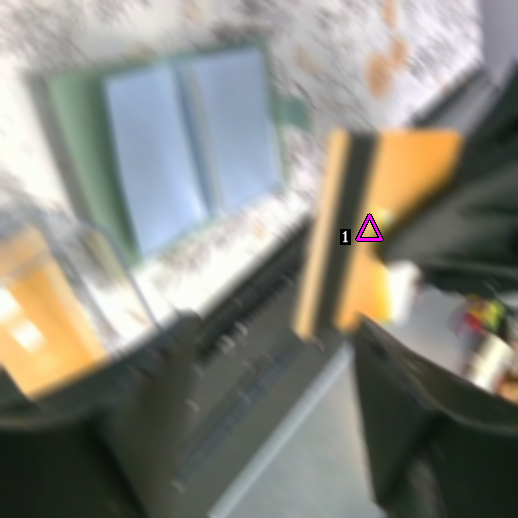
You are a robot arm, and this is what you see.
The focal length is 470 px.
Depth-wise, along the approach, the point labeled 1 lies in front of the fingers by 42 mm.
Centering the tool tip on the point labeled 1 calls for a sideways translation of 37 mm right.
